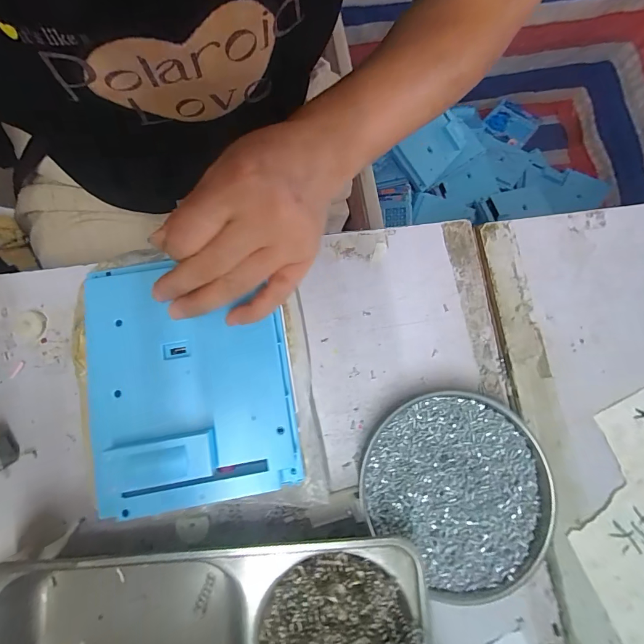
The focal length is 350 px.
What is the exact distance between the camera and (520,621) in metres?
0.284

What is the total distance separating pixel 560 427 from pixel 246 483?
0.800ft

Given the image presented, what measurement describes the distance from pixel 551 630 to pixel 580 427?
0.483ft

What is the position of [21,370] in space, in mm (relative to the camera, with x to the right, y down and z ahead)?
(-239, 38, 267)

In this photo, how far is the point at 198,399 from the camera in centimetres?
22.2

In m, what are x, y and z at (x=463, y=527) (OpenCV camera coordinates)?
(0.102, 0.148, 0.273)

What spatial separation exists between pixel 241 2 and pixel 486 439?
0.317 metres

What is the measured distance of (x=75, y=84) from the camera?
0.165m

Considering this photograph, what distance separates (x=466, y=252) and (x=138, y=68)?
0.272 metres

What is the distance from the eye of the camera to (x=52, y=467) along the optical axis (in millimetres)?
264

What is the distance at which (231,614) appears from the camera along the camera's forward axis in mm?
249

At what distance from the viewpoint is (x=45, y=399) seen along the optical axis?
0.268 metres

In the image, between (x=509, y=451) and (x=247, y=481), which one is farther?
(x=509, y=451)

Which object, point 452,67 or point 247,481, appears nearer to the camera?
point 247,481

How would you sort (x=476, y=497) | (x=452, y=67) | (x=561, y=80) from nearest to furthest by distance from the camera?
(x=452, y=67)
(x=476, y=497)
(x=561, y=80)

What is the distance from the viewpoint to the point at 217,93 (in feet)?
0.676

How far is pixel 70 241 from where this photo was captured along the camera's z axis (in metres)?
0.337

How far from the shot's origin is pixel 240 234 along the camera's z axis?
18.1cm

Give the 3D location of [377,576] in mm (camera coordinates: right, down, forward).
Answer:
(34, 160, 237)

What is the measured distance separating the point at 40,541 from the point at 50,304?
0.177 m

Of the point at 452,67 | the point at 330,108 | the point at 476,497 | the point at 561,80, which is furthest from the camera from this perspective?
the point at 561,80

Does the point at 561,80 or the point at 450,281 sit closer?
the point at 450,281

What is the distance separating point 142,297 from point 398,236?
21.0 cm
